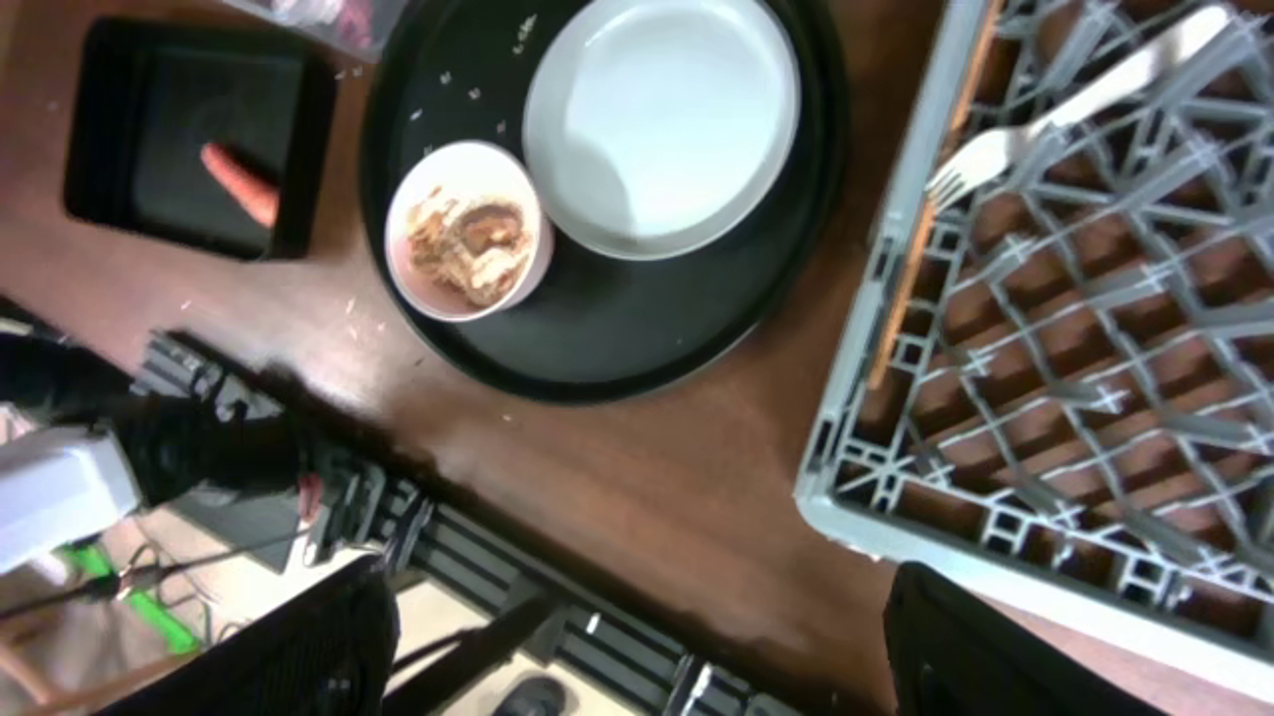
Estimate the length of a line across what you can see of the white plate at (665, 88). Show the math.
True size: about 18.5 cm
Opposite edges: (524, 130), (795, 130)
Size in pixels = 795 - 524 = 271 px
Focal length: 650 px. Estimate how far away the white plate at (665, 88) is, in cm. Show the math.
Distance from the camera = focal length * true size / size in pixels = 650 * 18.5 / 271 = 44.4 cm
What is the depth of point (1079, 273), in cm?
34.7
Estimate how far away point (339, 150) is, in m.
0.54
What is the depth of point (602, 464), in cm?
45.1
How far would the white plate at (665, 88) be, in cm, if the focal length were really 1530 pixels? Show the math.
Distance from the camera = focal length * true size / size in pixels = 1530 * 18.5 / 271 = 104.4 cm
